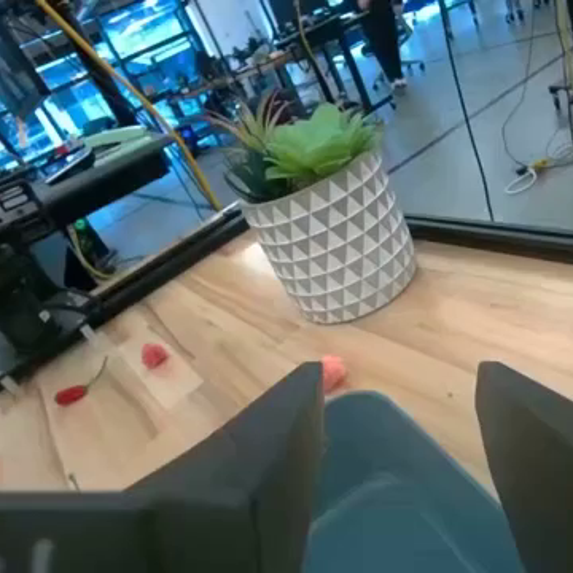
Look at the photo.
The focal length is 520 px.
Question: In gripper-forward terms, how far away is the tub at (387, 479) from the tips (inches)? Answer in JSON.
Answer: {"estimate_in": 5.5}

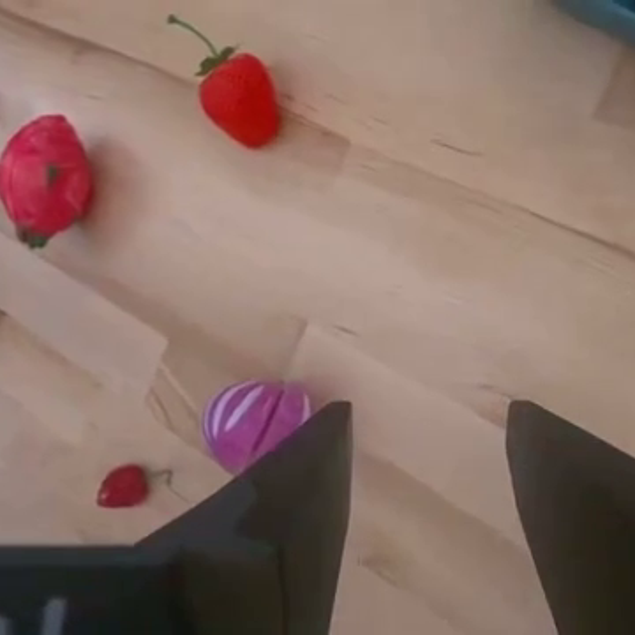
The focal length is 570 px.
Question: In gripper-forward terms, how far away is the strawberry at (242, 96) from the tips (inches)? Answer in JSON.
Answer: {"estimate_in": 8.1}

